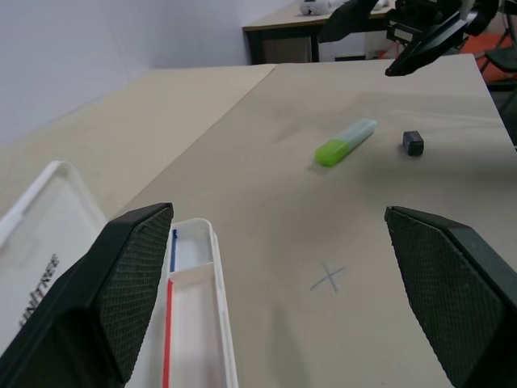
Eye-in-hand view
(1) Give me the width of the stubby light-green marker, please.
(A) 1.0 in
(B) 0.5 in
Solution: (A)
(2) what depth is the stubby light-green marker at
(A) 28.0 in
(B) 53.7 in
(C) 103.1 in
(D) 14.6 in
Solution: (D)
